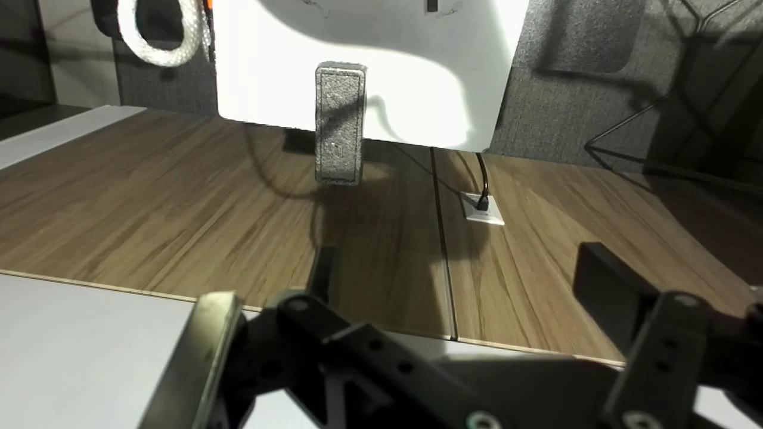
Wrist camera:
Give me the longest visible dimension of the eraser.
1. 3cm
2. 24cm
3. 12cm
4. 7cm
3
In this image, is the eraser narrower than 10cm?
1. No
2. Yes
2
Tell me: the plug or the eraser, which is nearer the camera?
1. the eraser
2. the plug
1
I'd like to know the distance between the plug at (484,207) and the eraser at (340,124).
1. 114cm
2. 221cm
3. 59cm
3
